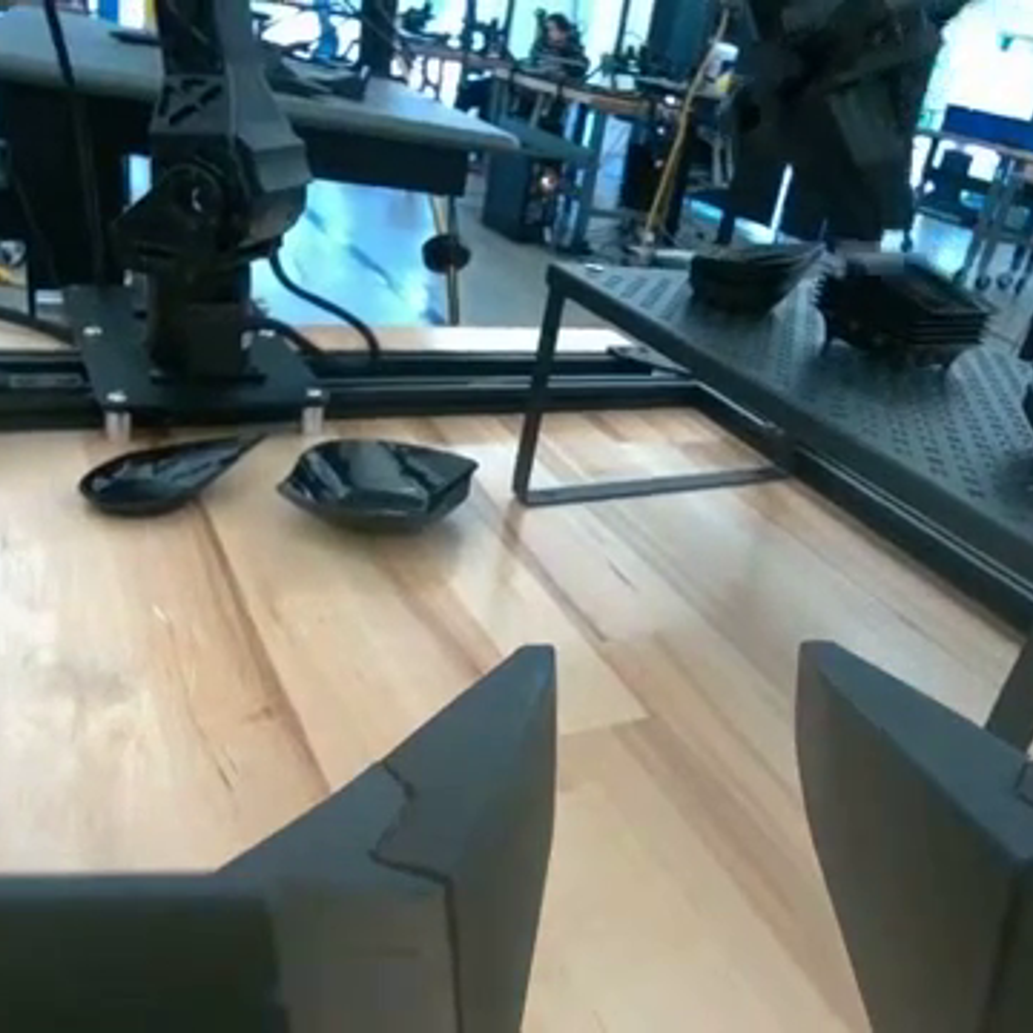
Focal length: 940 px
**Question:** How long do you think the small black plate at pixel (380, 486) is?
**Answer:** Roughly 3.6 inches.

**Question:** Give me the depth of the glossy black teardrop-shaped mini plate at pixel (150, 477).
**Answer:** The glossy black teardrop-shaped mini plate at pixel (150, 477) sits about 18.1 inches away.

